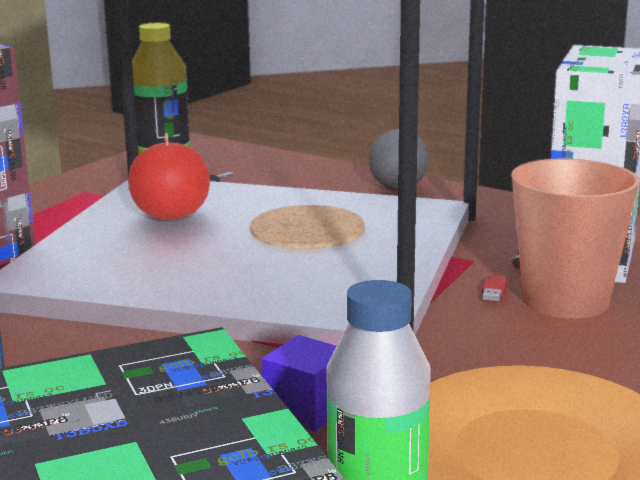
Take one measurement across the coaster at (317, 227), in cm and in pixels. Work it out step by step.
True size ≈ 9.3 cm
Opposite edges: (250, 227), (364, 227)
Size in pixels = 364 - 250 = 114 px
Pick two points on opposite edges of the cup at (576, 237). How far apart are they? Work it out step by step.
True size ≈ 12.0 cm
Opposite edges: (576, 159), (576, 318)
Size in pixels = 318 - 159 = 159 px
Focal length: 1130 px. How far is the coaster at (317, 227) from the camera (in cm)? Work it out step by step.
Depth = focal length * true size / size in pixels = 1130 * 9.3 / 114 = 92.2 cm
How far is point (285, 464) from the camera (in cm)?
53.1
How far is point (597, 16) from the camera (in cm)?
224.5
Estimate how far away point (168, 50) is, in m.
1.128
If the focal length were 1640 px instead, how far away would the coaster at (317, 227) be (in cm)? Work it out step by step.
Depth = focal length * true size / size in pixels = 1640 * 9.3 / 114 = 133.8 cm
